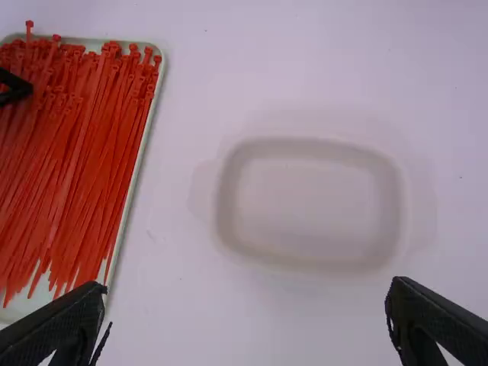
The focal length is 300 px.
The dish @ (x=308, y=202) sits 10 in from the gripper's fingertips.
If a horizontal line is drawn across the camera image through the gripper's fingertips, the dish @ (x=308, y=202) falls above it.
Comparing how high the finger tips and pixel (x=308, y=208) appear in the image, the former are lower.
